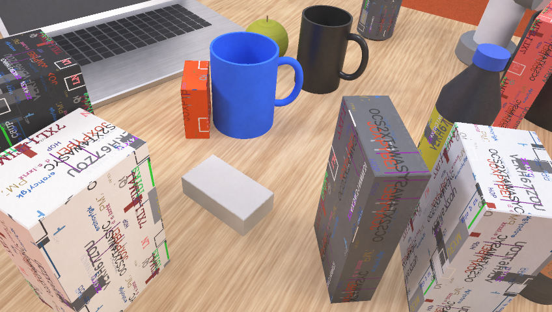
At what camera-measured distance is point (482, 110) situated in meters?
0.390

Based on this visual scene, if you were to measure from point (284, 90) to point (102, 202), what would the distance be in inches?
15.57

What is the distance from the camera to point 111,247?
0.296m

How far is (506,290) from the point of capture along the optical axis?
1.014 feet

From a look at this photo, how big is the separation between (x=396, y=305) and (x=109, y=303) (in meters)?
0.252

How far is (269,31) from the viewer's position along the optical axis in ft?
2.036

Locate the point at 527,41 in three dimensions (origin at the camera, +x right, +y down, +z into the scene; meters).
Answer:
(0.280, -0.127, 0.445)

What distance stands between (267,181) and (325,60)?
0.214m

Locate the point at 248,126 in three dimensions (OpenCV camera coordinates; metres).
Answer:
(-0.036, -0.038, 0.513)

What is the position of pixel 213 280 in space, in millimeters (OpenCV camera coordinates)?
(-59, 117, 376)

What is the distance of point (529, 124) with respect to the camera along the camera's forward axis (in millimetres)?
598

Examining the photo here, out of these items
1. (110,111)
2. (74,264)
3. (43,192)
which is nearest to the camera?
(43,192)

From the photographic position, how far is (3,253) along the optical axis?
0.380 m

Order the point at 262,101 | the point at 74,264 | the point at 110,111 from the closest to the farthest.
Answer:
the point at 74,264
the point at 262,101
the point at 110,111

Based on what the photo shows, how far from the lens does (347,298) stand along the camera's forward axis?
36.3cm

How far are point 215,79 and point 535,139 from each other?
1.095ft

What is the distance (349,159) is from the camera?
0.301 metres

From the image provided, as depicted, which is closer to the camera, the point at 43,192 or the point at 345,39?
the point at 43,192

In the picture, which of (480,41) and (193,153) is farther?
(480,41)

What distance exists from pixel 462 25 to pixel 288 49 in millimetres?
404

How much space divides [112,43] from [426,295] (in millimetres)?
593

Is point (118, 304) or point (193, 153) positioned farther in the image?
point (193, 153)

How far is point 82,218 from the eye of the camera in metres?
0.256
